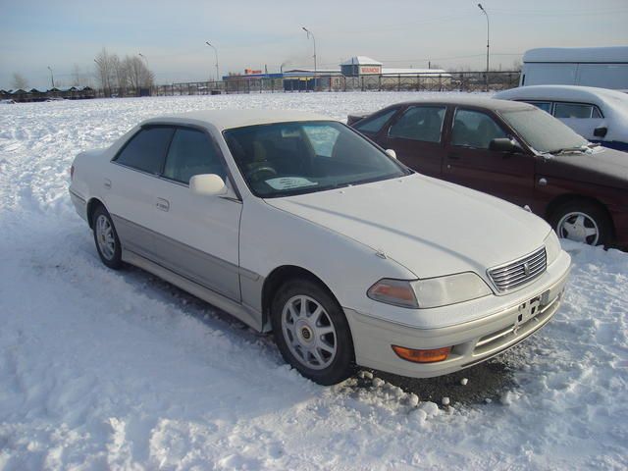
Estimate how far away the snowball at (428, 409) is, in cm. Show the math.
Endpoints: (419, 409), (439, 409)
True span ~ 10.8 cm
Span in the image = 439 - 419 = 20 px
Focal length ~ 530 px
Distance from the camera = focal length * true span / span in the image = 530 * 10.8 / 20 = 286.2 cm
